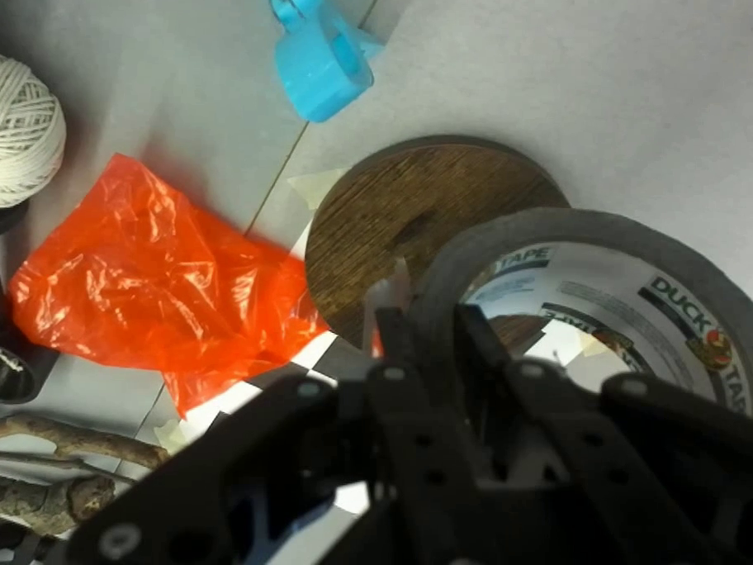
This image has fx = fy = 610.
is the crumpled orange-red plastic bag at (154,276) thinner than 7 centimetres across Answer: no
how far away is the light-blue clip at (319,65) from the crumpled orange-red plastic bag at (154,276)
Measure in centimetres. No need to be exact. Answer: roughly 22 centimetres
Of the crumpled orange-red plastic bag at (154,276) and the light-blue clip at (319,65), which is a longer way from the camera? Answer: the crumpled orange-red plastic bag
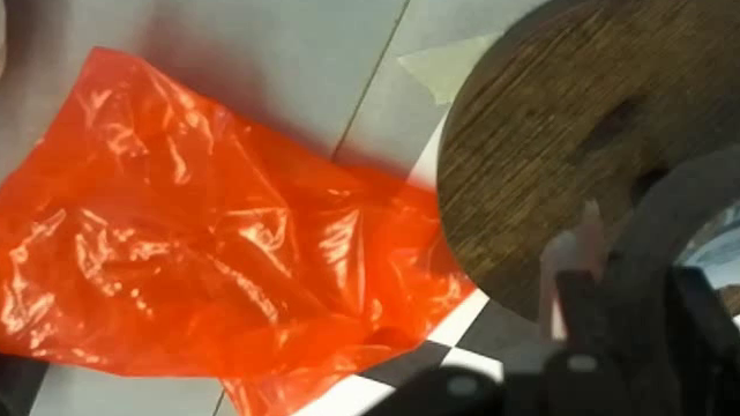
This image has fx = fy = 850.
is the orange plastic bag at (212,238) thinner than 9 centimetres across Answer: no
